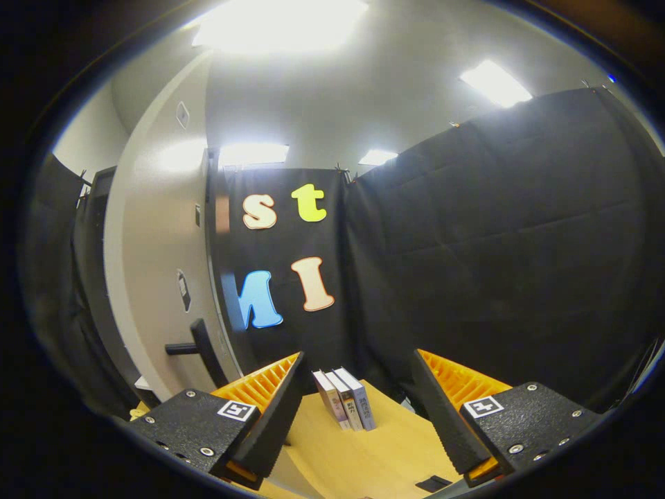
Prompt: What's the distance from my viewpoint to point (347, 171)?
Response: Roughly 1.384 metres

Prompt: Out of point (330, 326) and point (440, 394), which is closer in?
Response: Point (440, 394)

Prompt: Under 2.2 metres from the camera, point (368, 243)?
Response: Yes

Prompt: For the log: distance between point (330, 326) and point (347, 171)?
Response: Roughly 1.072 metres

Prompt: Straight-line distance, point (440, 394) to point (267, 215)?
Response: Roughly 1.195 metres

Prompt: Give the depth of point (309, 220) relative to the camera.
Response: Roughly 1.231 metres

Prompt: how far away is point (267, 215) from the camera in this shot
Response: Roughly 1.168 metres

